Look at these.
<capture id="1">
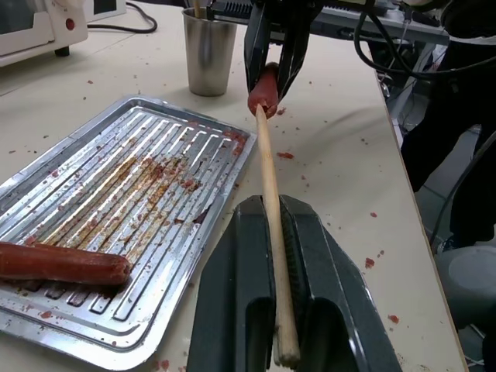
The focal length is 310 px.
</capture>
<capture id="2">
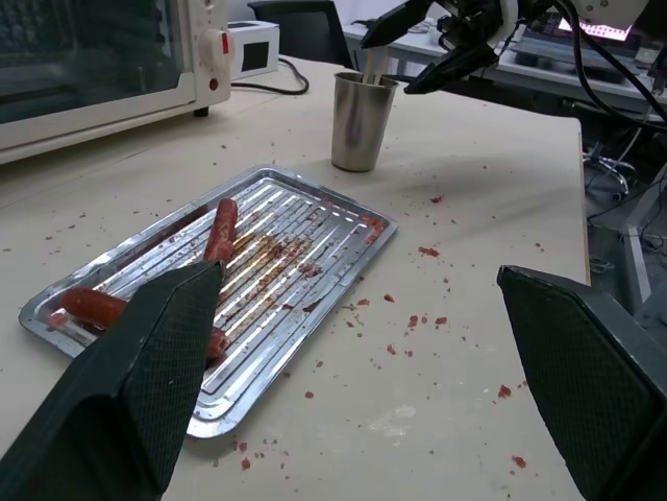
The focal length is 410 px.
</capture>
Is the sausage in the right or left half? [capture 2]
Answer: left
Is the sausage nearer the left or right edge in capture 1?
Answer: left
